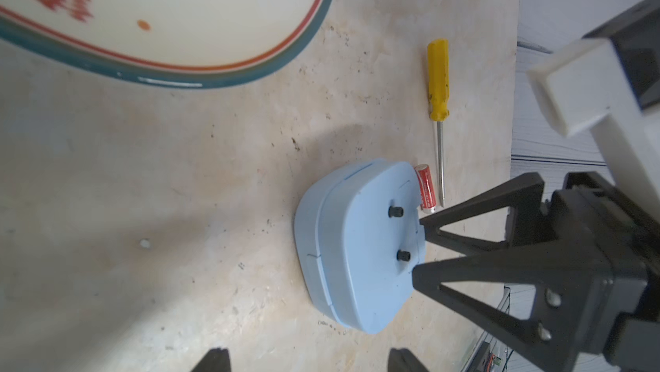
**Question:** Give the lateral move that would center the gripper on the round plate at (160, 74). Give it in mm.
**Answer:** 45 millimeters to the left

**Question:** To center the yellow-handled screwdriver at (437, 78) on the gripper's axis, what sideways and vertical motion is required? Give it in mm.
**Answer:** 128 millimeters to the right, then 76 millimeters up

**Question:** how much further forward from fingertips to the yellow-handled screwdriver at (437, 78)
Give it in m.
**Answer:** 0.210 meters

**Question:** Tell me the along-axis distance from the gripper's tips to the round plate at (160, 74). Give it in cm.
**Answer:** 3.1 centimeters

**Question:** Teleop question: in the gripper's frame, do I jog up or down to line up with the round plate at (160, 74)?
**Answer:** up

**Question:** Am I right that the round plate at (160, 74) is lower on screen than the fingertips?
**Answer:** no

